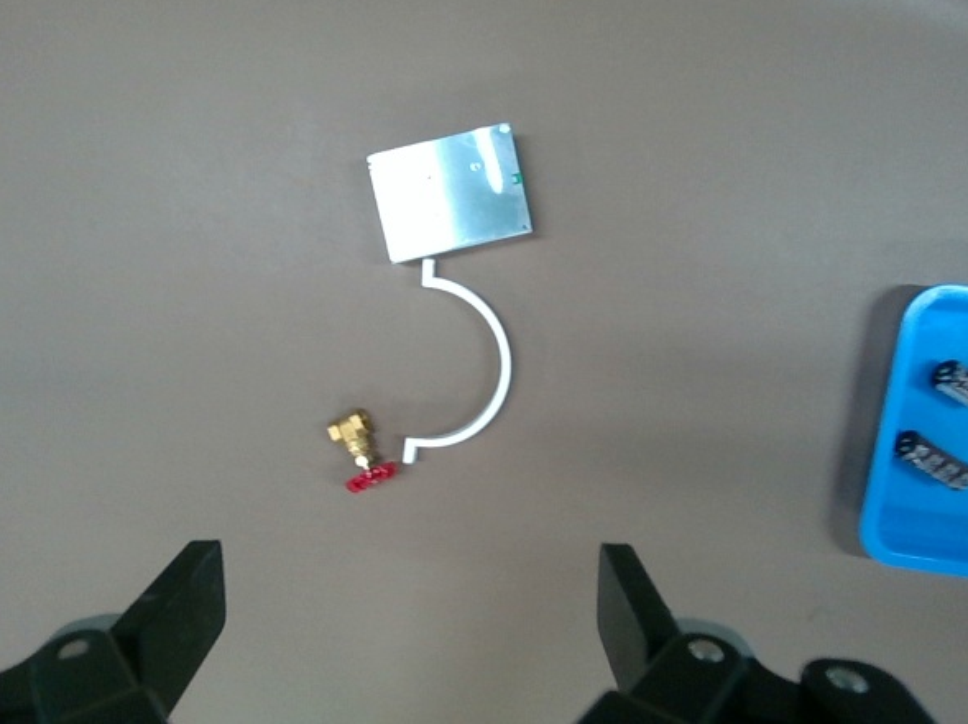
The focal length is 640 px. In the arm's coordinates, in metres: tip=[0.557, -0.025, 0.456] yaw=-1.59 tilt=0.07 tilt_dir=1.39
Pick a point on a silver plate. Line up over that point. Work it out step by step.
Silver plate: at (451, 194)
Going straight down, the gripper lands at: (474, 364)
Error right in the picture ≈ -0.017 m
Error up in the picture ≈ 0.159 m
Picture right, in the arm's axes = (cos(yaw), sin(yaw)) = (cos(-1.59), sin(-1.59)) = (-0.019, -1.000)
Picture up, in the arm's axes = (-sin(yaw), cos(yaw)) = (1.000, -0.019)
Move = error right × picture right + error up × picture up = -0.017 × (-0.019, -1.000) + 0.159 × (1.000, -0.019) = (0.159, 0.014) m
Goal = tip + move = (0.557, -0.025) + (0.159, 0.014) = (0.716, -0.011) m
Length of the move = √(0.159² + 0.014²) = 0.160 m
Lined up already (within 0.02 m)? 0.160 ≥ 0.02, so no
